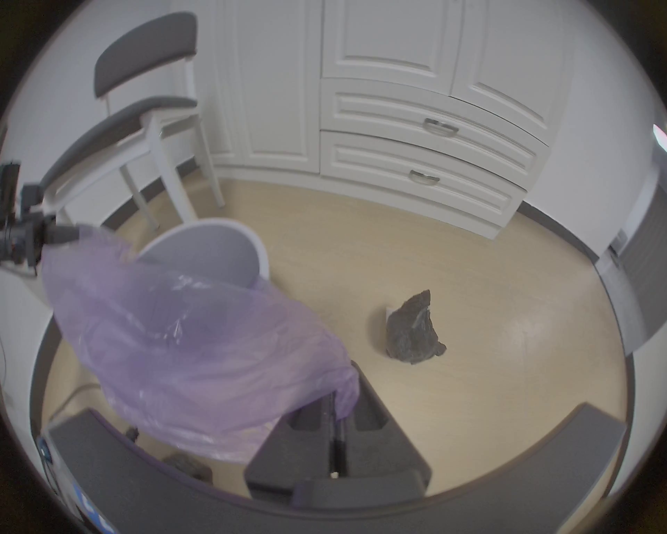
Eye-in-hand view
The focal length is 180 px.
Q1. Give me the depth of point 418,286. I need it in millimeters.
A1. The camera is 461 mm from point 418,286.

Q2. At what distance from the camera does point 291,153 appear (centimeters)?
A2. The camera is 65.4 cm from point 291,153.

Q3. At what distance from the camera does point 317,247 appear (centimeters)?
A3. About 53.6 cm.

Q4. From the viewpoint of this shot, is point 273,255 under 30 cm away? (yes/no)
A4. no

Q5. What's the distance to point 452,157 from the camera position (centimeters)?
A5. About 47.0 cm from the camera.

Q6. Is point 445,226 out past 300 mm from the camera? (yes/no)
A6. yes

